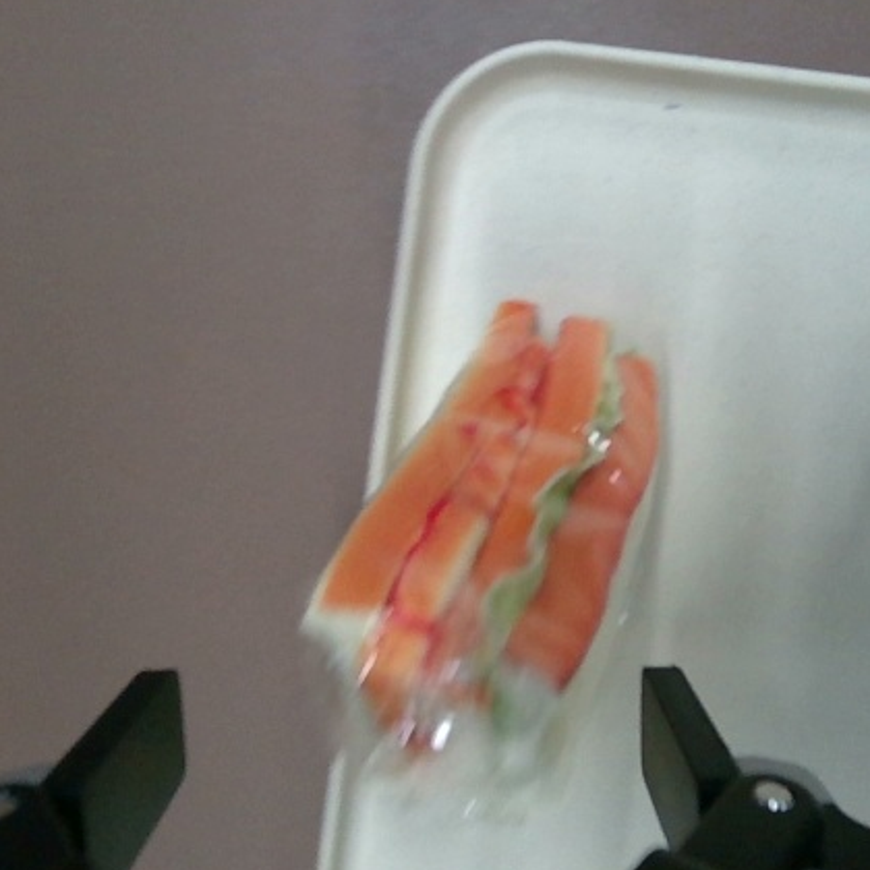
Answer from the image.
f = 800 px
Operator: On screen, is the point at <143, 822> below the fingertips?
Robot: Yes.
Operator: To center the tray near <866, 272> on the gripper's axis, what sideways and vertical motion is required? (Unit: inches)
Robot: Right by 4.3 in, then up by 3.1 in.
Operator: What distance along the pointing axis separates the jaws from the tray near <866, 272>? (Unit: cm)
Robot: 5.4 cm.
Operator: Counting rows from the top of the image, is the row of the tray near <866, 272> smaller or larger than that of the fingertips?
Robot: Smaller.
